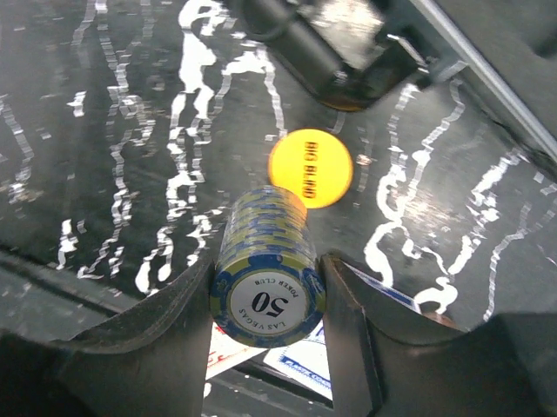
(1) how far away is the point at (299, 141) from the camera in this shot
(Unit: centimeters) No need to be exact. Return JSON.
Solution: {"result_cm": 22}
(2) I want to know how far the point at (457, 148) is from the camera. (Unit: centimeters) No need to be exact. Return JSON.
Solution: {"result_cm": 21}
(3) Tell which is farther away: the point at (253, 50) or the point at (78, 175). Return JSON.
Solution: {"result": "point at (78, 175)"}
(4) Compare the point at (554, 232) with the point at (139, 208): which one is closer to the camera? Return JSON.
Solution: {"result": "point at (554, 232)"}
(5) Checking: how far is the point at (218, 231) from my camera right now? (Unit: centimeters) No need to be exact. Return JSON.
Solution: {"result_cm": 25}
